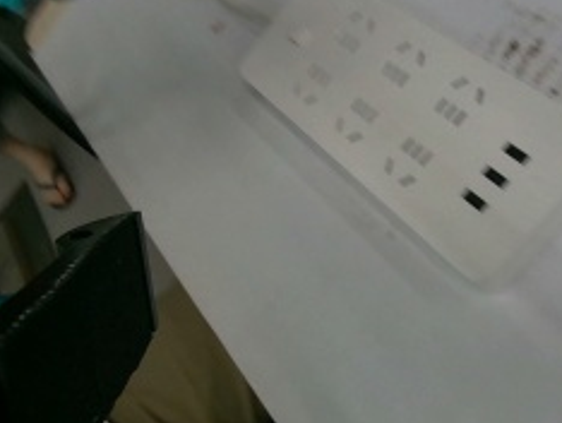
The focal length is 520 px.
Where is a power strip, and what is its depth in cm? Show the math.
Pixel: (428, 150)
Endpoints: (362, 189), (472, 55)
Size in the image = sqrt((472 - 362)^2 + (189 - 55)^2) = 173 px
Real size: about 8.6 cm
Distance = focal length * real size / size in the image = 520 * 8.6 / 173 = 25.8 cm
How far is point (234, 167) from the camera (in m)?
0.36
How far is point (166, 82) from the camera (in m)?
0.42
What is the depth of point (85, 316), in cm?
7.6
